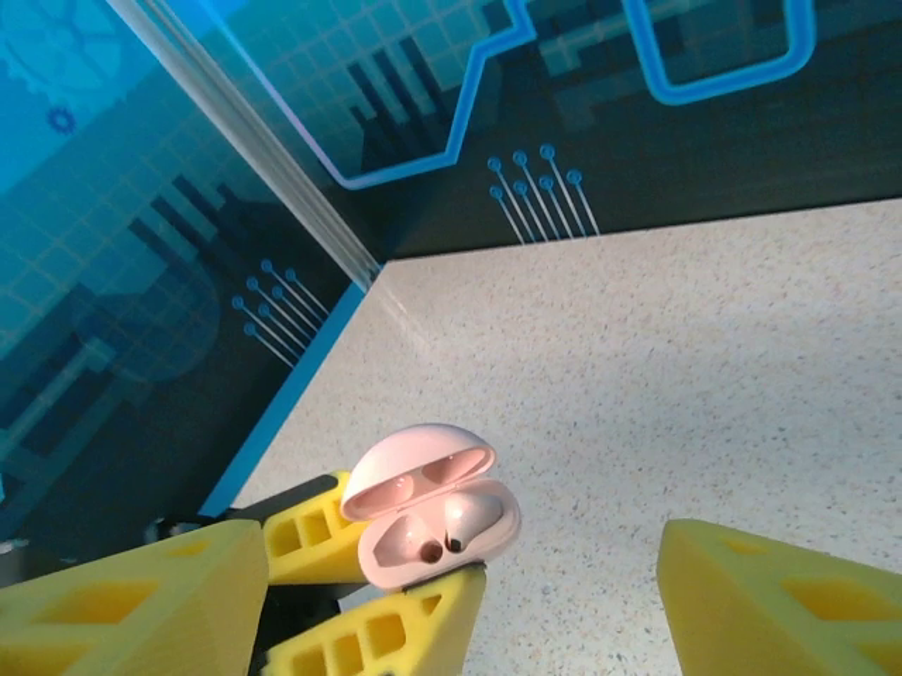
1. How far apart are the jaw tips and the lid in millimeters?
62 millimeters
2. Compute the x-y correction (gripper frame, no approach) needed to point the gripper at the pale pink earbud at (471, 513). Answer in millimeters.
right: 4 millimeters; down: 39 millimeters
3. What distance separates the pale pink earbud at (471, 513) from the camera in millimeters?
155 millimeters
